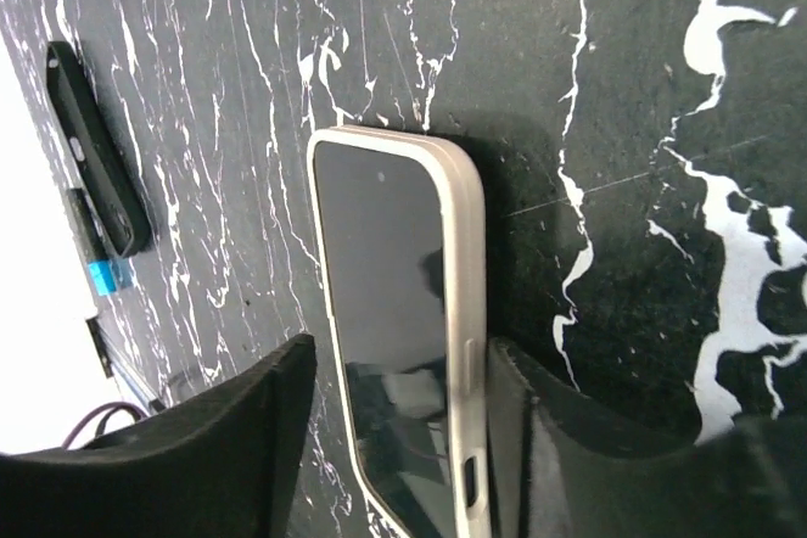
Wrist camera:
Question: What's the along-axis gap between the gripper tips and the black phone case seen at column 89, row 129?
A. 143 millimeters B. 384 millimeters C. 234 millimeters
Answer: C

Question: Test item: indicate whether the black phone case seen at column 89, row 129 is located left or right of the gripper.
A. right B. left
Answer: B

